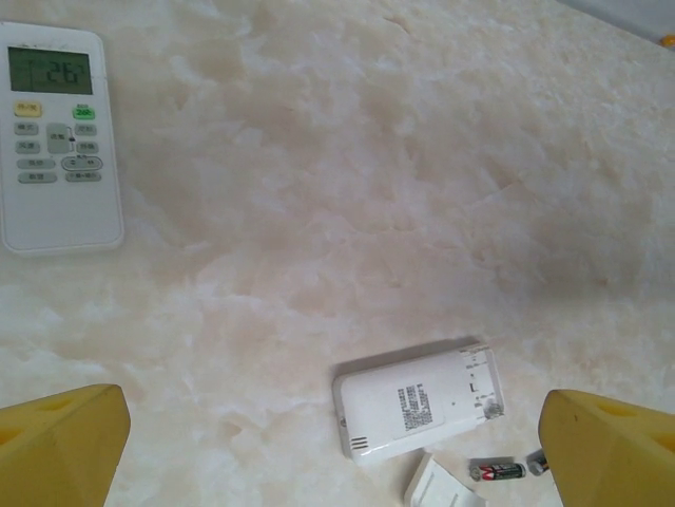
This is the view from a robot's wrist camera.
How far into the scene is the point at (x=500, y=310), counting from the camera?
33 cm
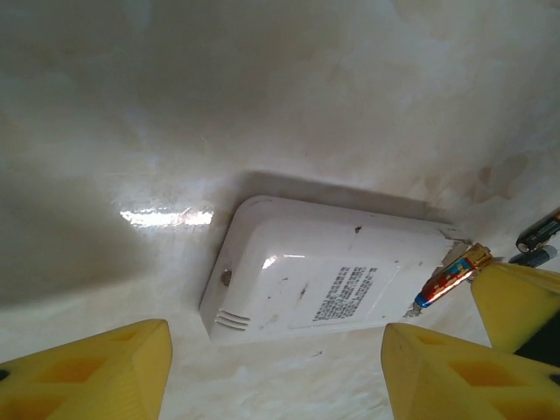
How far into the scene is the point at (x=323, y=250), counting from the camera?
11 cm
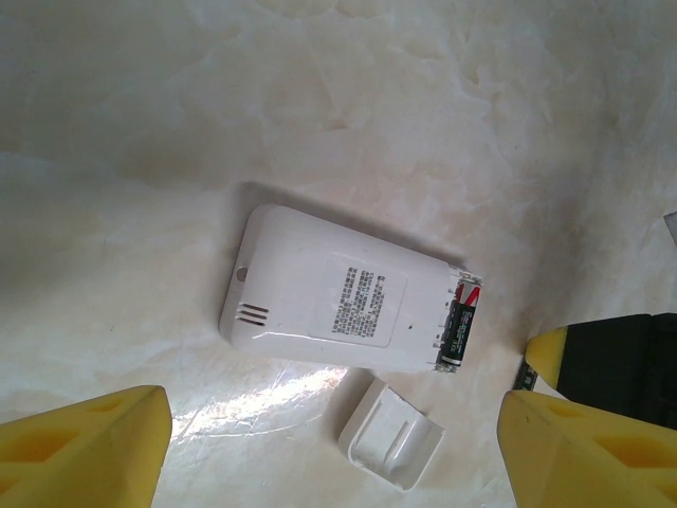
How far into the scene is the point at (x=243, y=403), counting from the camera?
16 cm
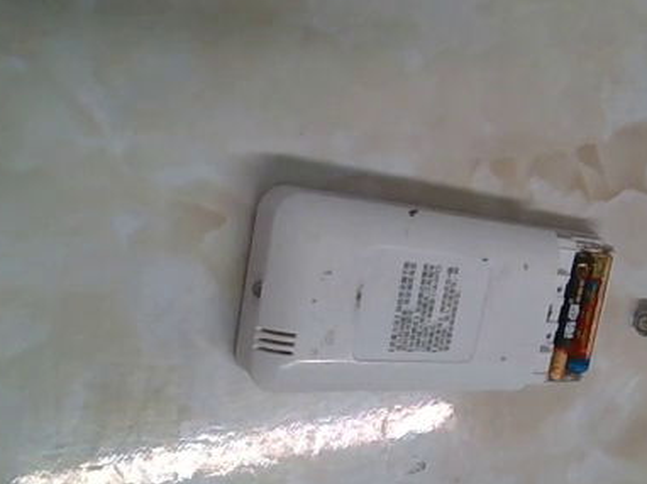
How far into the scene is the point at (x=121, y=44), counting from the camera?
16 cm
